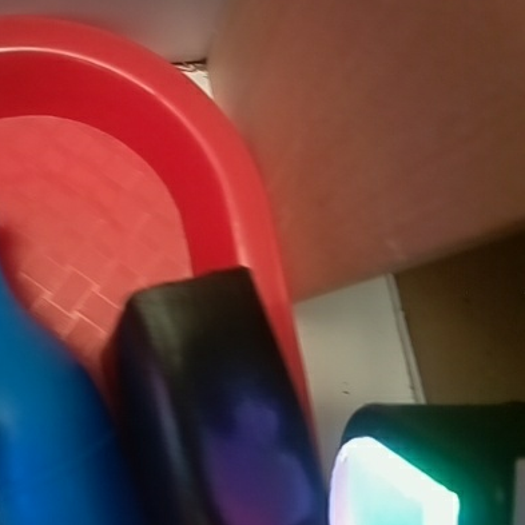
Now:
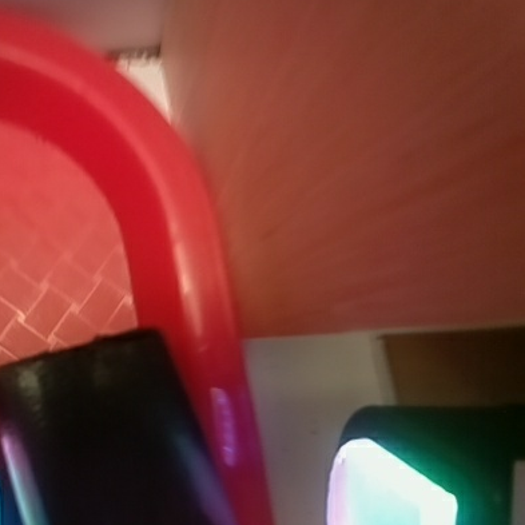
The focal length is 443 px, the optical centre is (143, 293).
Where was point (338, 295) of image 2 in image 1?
[388, 236]
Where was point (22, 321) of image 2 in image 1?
[96, 291]
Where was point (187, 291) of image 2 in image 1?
[244, 262]
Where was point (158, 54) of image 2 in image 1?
[204, 66]
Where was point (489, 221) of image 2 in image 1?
[501, 153]
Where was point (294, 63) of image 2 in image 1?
[348, 63]
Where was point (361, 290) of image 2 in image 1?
[408, 226]
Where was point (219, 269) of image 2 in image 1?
[272, 240]
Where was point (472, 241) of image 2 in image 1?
[490, 169]
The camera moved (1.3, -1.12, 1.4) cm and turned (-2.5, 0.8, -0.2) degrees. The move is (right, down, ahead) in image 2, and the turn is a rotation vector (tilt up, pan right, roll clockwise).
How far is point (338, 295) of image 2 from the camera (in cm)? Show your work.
Same point in image 1: (388, 236)
Lens distortion: too large to triangulate
Estimated depth ≈ 4.8 cm
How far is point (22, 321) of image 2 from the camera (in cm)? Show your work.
Same point in image 1: (96, 291)
Lens distortion: small
Corrected for the turn = (96, 291) rotated by (2.5, -0.8, 0.2) degrees = (90, 271)
Shift in x = 90 - 22 = 68 px
Pixels from centre = 90 - 143 = -53 px
Depth = (focal length × move right - pixels from centre × move ahead) / shift = (443 × 1.3 - (-53) × 1.4) / 68 = (575.9 - (-74.2)) / 68 = 650.1 / 68 = 9.6 cm
